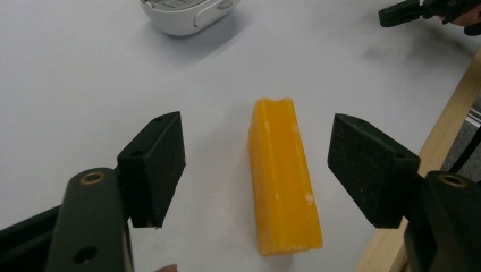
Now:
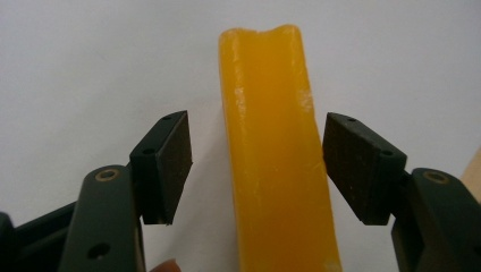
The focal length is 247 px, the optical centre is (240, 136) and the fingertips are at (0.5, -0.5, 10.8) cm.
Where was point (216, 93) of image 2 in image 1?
[243, 137]
